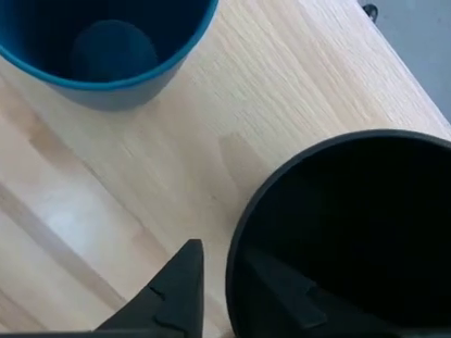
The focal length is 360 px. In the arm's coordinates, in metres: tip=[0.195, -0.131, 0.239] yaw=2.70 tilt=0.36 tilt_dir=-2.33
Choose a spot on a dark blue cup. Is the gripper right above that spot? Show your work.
Dark blue cup: at (104, 48)
Spot straight below the gripper: (190, 223)
Error right in the image ≈ -0.050 m
Error up in the image ≈ 0.101 m
Image right, in the arm's axes = (cos(yaw), sin(yaw)) = (cos(2.70), sin(2.70)) = (-0.904, 0.427)
Image up, in the arm's axes = (-sin(yaw), cos(yaw)) = (-0.427, -0.904)
Move = error right × image right + error up × image up = -0.050 × (-0.904, 0.427) + 0.101 × (-0.427, -0.904) = (0.002, -0.113) m
Target = tip + move = (0.195, -0.131) + (0.002, -0.113) = (0.197, -0.244) m
Distance to move = √(0.002² + (-0.113)²) = 0.113 m
Lined up (within 0.02 m)? 0.113 ≥ 0.02, so no
